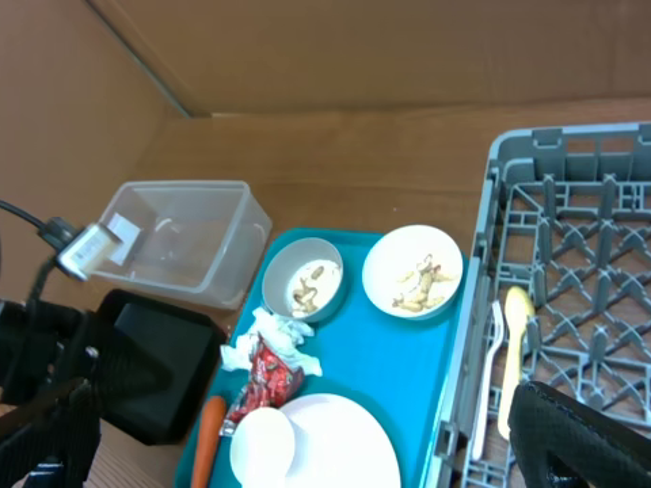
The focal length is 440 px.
The lateral correction needed for the red wrapper at 275,380 is to the left.
The distance from the camera to the red wrapper at 275,380 comes out to 522 mm.
